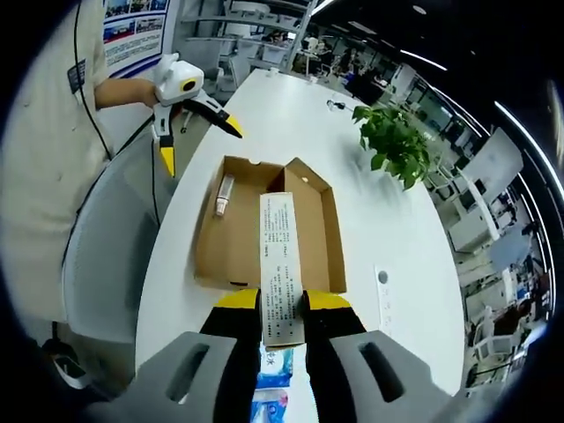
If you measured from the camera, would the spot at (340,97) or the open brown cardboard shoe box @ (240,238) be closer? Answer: The open brown cardboard shoe box @ (240,238)
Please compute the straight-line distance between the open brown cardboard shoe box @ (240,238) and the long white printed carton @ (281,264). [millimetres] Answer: 304 mm
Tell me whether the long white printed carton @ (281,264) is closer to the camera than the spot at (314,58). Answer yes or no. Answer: Yes
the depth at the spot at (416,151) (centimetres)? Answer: 50.4 cm
